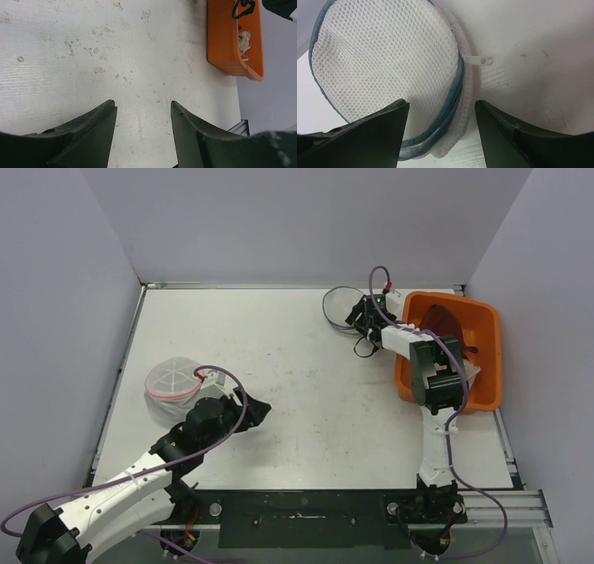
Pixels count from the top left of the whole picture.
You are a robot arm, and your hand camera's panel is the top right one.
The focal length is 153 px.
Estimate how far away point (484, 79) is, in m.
0.147
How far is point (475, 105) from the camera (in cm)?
14.9
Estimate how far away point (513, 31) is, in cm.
13.5
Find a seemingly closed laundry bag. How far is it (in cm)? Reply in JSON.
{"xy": [384, 62], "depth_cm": 14.5}
